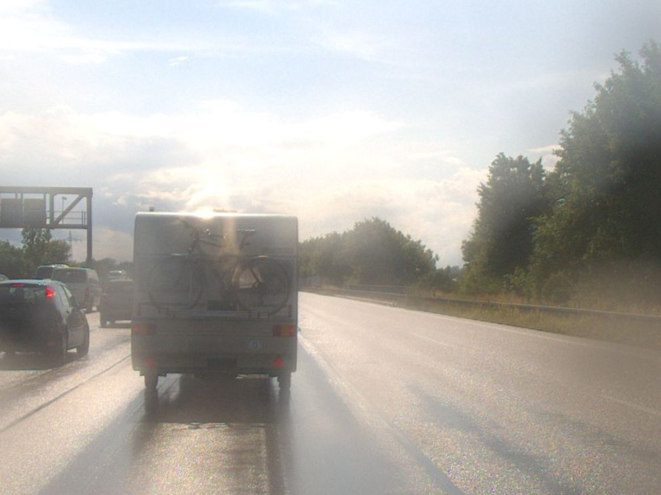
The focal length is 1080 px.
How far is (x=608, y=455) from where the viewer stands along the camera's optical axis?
9.85 m

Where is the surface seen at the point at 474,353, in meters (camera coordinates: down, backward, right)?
(2.23, -23.78, 3.17)

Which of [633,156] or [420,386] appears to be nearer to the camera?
[420,386]

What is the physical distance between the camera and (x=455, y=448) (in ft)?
33.2

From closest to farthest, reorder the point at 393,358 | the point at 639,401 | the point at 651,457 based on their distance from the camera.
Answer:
the point at 651,457, the point at 639,401, the point at 393,358

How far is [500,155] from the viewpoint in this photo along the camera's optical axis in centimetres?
6478

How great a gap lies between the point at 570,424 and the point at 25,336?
1033 cm

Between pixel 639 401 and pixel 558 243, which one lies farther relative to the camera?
pixel 558 243

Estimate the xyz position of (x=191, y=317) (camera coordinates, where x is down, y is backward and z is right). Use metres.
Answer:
(0.81, -13.10, -1.70)

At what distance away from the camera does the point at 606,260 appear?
4424 cm

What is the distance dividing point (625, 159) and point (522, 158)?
1032 inches

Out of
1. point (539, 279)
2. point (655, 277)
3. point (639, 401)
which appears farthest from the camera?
point (539, 279)

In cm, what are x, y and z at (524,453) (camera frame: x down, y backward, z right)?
(181, -994, 179)

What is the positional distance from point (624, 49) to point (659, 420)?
97.7 feet

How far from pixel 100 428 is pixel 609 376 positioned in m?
10.1

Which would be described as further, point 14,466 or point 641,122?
point 641,122

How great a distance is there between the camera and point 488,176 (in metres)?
65.7

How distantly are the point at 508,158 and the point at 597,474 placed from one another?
5604 centimetres

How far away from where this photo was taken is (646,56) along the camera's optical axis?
131 ft

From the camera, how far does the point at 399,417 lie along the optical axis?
39.9ft

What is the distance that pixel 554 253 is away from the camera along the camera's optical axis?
49980 mm

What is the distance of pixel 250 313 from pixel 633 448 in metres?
4.98

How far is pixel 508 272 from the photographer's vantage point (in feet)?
204
